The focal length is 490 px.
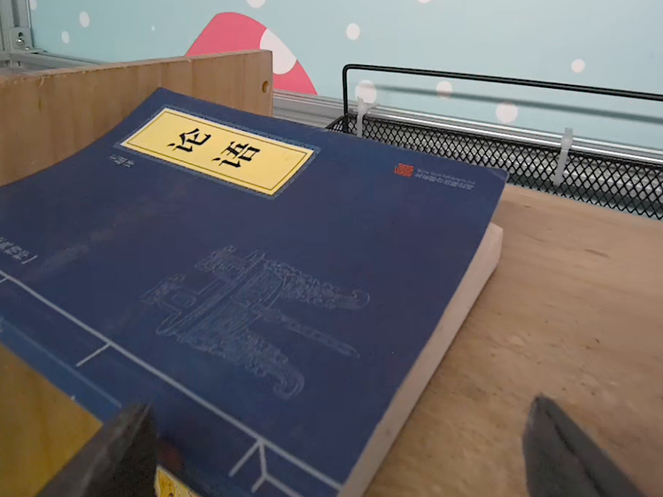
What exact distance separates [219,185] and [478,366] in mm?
113

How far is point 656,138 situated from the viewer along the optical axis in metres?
0.352

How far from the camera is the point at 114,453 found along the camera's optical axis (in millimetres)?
87

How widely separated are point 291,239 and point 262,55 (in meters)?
0.192

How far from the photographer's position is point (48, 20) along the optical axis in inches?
24.81

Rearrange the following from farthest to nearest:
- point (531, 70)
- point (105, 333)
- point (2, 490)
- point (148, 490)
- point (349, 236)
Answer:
point (531, 70)
point (2, 490)
point (349, 236)
point (105, 333)
point (148, 490)

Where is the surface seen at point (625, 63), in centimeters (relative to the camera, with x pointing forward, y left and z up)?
(34.8, -22.0, 13.0)

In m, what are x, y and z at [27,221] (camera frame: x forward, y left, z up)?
(0.179, 0.109, 0.011)

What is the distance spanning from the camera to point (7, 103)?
196 mm

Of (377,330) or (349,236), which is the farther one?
(349,236)

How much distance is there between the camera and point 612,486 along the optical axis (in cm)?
7.6

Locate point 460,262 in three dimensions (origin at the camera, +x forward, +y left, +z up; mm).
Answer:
(160, -41, -3)

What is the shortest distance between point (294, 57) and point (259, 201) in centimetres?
34.0

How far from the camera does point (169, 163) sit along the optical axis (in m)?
0.210

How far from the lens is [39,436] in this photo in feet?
0.868

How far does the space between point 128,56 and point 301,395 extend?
1.921 feet

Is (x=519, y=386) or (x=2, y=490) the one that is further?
(x=2, y=490)

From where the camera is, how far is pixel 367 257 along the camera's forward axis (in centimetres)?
16.1

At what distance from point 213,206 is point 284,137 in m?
0.053

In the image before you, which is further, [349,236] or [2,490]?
[2,490]

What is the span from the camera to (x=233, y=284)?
5.97 inches

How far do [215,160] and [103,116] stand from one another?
0.223ft

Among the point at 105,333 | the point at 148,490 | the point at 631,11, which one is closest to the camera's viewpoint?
the point at 148,490
